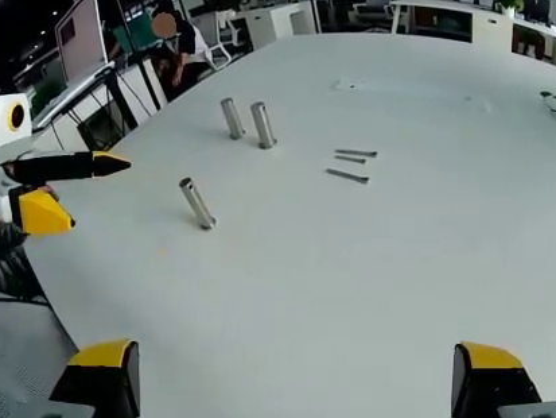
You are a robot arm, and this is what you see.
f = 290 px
1. Which of these two is further from the camera: the surface at column 213, row 49, the surface at column 81, row 339? Use a full sentence.
Out of the surface at column 213, row 49 and the surface at column 81, row 339, the one further from the camera is the surface at column 213, row 49.
2. Estimate the distance from the camera to the surface at column 317, row 211. Report lengths in inches. A rough figure will do. Use a full sentence.
The distance between the lens and the surface at column 317, row 211 is 11 inches.
3. what's the gap in depth from the surface at column 486, row 332 to the surface at column 525, row 200
Report lengths in inches. A rough figure will do. Use a full sentence.
The depth gap between the surface at column 486, row 332 and the farther surface at column 525, row 200 is 3 inches.
4. Check whether the distance from the camera to the surface at column 298, row 309 is below 6 inches. Reply YES or NO.
NO
5. Is the surface at column 245, row 236 less than 23 inches away from where the picture was taken? Reply YES or NO.
YES
